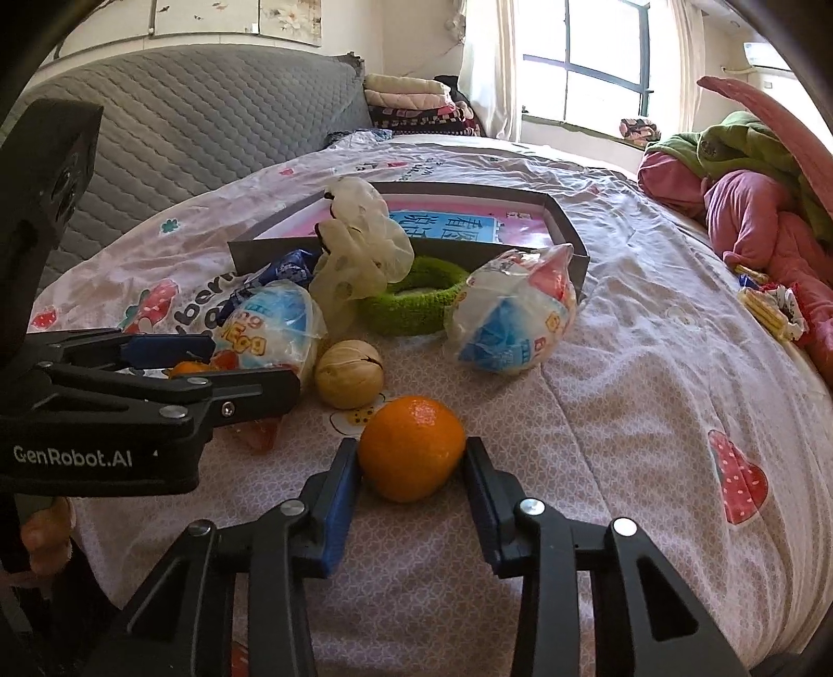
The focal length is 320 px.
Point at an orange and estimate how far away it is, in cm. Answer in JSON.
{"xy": [412, 445], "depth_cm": 10.0}
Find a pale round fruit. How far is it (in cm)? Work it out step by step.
Position in the image: (348, 372)
Opposite edges: (315, 381), (382, 368)
Apparent size = sqrt((382 - 315)**2 + (381 - 368)**2) = 68 px
Physical size ~ 3.1 cm
Depth = focal length * physical size / apparent size = 320 * 3.1 / 68 = 14.6 cm
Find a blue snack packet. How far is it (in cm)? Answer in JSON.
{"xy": [296, 266], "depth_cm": 17.5}
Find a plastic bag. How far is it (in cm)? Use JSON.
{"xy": [513, 309], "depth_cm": 11.9}
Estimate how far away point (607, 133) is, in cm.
183.3
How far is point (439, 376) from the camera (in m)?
0.155
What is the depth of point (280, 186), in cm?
50.1
